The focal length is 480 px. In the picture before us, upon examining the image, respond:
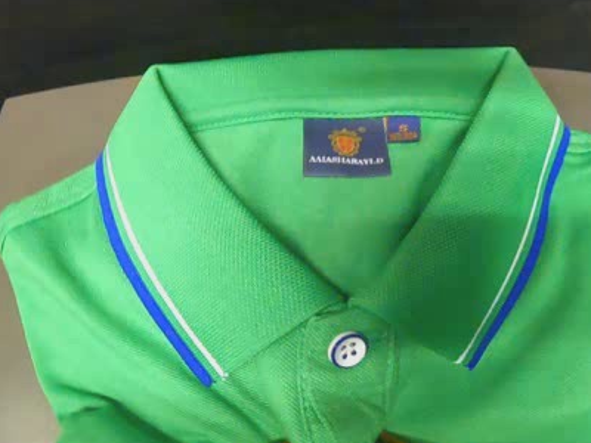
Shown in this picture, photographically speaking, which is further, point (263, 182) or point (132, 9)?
point (132, 9)

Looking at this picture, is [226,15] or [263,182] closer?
[263,182]

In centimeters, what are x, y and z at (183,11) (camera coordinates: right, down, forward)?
(-15.4, -32.6, 58.4)

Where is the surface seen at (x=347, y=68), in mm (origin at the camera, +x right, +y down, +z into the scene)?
(22, -79, 208)

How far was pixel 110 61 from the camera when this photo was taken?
681mm

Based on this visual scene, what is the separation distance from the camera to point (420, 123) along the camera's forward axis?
0.639 feet

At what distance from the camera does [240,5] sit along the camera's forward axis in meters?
0.580

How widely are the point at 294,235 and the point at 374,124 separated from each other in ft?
0.209

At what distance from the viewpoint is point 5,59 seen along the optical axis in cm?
64.1

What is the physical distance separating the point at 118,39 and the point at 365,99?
1.898 feet

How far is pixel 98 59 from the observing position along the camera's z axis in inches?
26.51

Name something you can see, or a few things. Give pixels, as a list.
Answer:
- folded green polo shirt (343, 300)

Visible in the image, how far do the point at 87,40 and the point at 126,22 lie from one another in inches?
3.03

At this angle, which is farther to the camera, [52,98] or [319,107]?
[52,98]

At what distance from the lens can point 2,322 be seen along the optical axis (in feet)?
0.671

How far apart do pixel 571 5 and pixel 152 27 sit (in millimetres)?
587

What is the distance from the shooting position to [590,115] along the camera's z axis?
216mm

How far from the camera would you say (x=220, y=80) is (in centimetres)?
20.2
